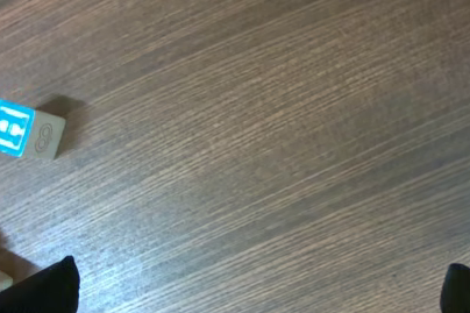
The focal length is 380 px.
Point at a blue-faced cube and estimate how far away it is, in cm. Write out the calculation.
Pixel: (25, 130)
Edge pixels: (16, 157), (31, 109)
Size in pixels = √((31 - 16)² + (157 - 109)²) = 50 px
True size ≈ 3.0 cm
Depth = focal length × true size / size in pixels = 380 × 3.0 / 50 = 22.8 cm
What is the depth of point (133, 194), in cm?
24.5
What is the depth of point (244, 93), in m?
0.241
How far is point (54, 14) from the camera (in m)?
0.269
